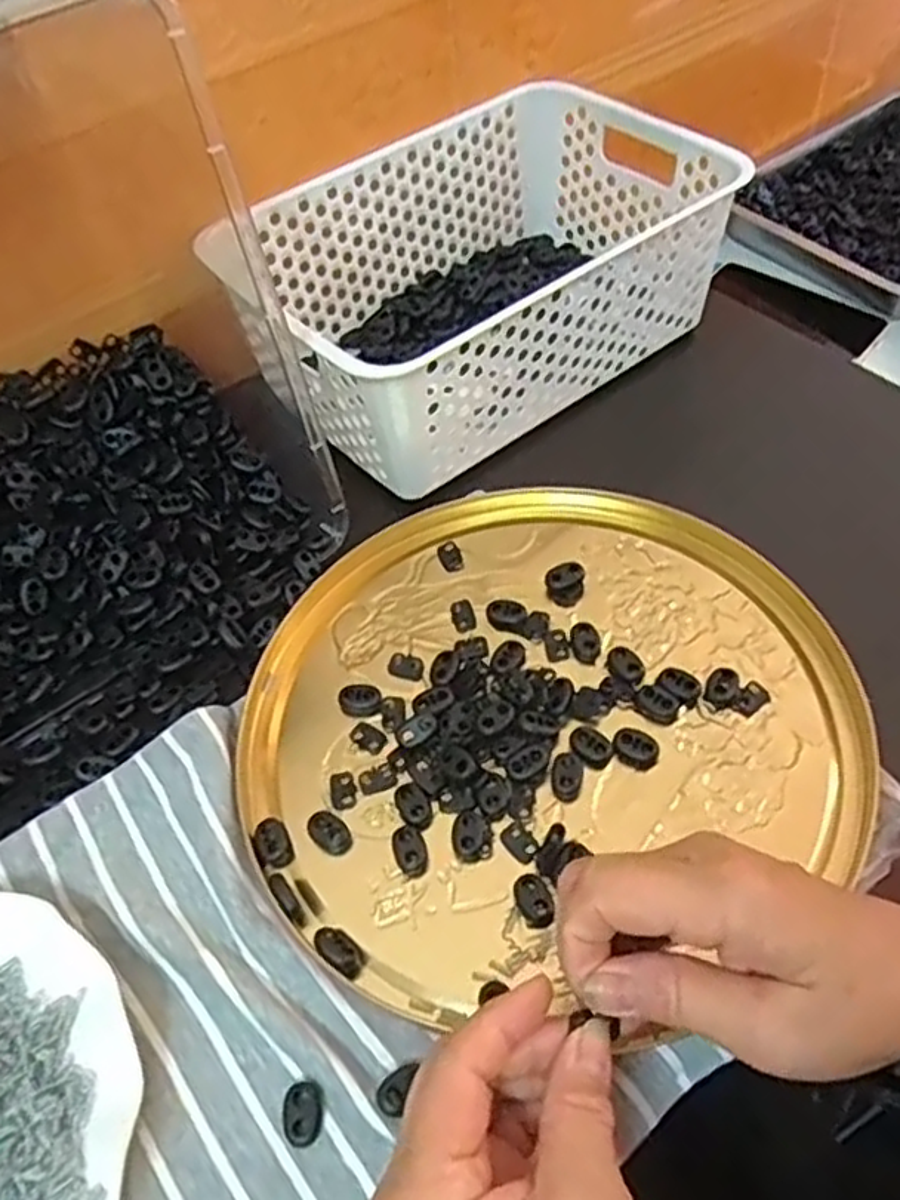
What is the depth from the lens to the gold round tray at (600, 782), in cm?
44.6
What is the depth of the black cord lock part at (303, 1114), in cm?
34.6
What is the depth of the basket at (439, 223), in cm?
58.8
